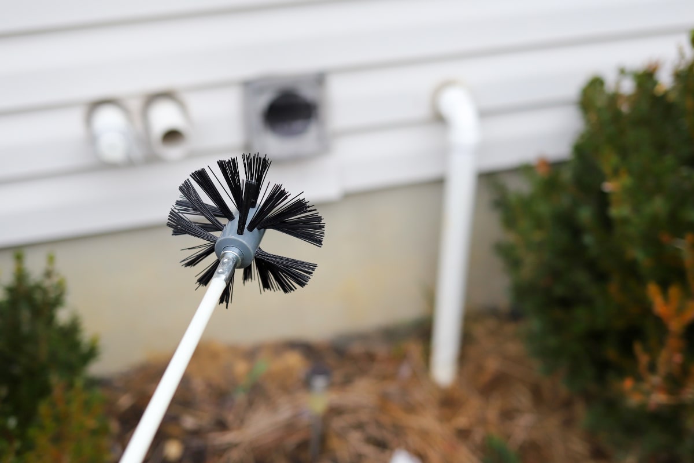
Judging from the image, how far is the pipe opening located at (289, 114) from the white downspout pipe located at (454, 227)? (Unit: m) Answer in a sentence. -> The vector from the pipe opening located at (289, 114) to the white downspout pipe located at (454, 227) has a length of 0.39 metres.
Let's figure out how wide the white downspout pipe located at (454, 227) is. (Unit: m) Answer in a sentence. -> To grasp the white downspout pipe located at (454, 227), the gripper must open about 0.06 metres.
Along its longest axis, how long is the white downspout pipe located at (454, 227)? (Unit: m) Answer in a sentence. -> Physically, the white downspout pipe located at (454, 227) is about 0.59 metres in length.
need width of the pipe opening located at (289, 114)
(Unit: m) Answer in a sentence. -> The pipe opening located at (289, 114) has a width of 0.10 metres.
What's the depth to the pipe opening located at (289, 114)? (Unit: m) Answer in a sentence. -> From the viewpoint of this photo, the pipe opening located at (289, 114) is 1.48 metres away.
